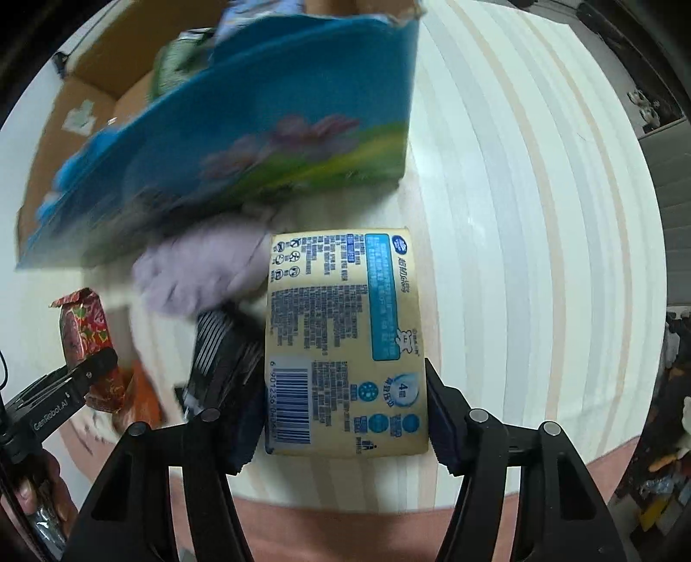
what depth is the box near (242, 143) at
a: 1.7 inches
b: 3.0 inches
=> b
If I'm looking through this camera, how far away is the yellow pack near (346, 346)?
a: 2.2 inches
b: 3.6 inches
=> b
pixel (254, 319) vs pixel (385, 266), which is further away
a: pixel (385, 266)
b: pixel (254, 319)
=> b
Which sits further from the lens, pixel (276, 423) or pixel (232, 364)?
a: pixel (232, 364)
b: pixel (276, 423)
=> a
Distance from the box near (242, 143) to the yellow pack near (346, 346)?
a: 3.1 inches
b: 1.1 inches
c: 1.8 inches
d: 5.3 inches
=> a
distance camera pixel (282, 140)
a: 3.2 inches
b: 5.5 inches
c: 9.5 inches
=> a
